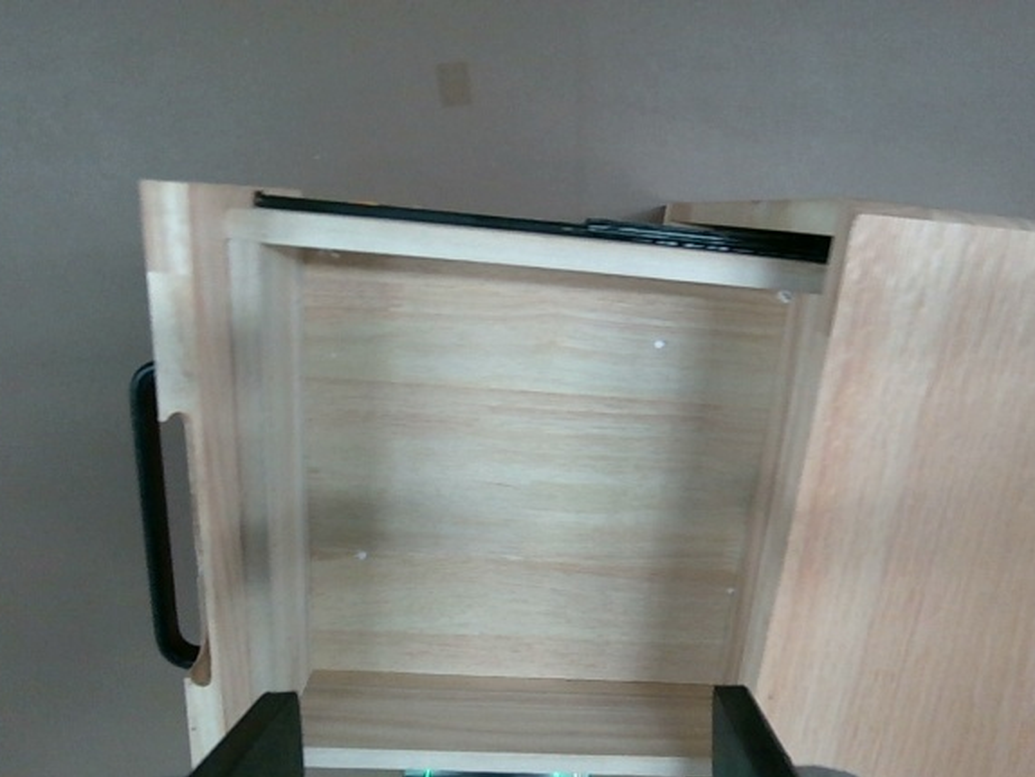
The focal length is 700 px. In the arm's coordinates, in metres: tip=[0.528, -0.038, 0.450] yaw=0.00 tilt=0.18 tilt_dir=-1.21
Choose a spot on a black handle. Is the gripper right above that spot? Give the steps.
Black handle: pixel (175, 648)
Going straight down, the gripper lands at: (502, 395)
Offset right in the picture ≈ -0.176 m
Offset up in the picture ≈ -0.118 m
Picture right, in the arm's axes = (cos(yaw), sin(yaw)) = (cos(0.00), sin(0.00)) = (1.000, 0.000)
Picture up, in the arm's axes = (-sin(yaw), cos(yaw)) = (0.000, 1.000)
Move = offset right × picture right + offset up × picture up = -0.176 × (1.000, 0.000) + (-0.118) × (0.000, 1.000) = (-0.176, -0.118) m
Goal = tip + move = (0.528, -0.038) + (-0.176, -0.118) = (0.352, -0.156) m
Distance to move = √((-0.176)² + (-0.118)²) = 0.212 m
Lined up (within 0.02 m)? 0.212 ≥ 0.02, so no
